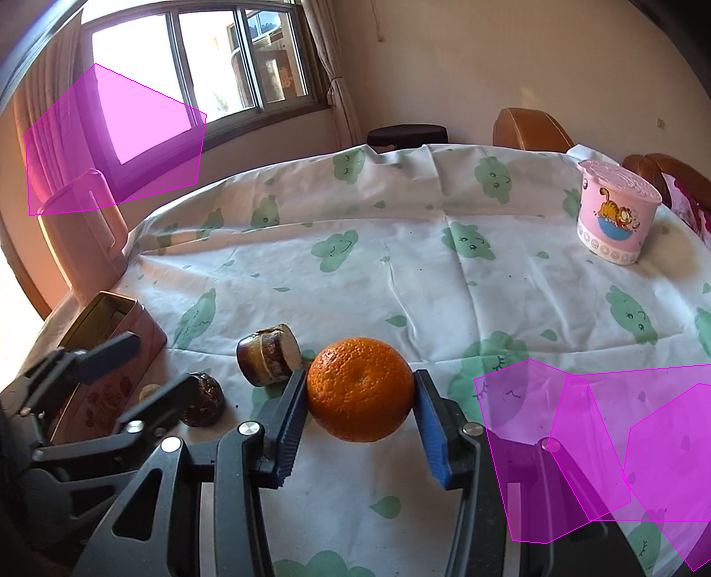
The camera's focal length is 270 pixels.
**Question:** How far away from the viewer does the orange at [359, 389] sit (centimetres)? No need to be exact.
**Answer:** 10 cm.

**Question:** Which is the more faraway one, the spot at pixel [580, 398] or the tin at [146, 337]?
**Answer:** The tin at [146, 337] is further away.

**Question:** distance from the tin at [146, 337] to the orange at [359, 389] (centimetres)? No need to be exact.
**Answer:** 20 cm

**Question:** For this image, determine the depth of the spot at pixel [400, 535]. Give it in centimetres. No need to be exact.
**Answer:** The camera is 9 cm from the spot at pixel [400, 535].

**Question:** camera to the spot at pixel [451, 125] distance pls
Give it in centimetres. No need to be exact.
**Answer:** Roughly 180 cm from the viewpoint.

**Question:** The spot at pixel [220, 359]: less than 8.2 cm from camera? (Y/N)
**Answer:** N.

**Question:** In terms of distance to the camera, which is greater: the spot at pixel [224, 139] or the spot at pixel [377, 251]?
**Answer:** It's the spot at pixel [224, 139].

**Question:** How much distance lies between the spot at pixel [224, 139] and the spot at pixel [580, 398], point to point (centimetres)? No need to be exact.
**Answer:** Just about 167 cm.

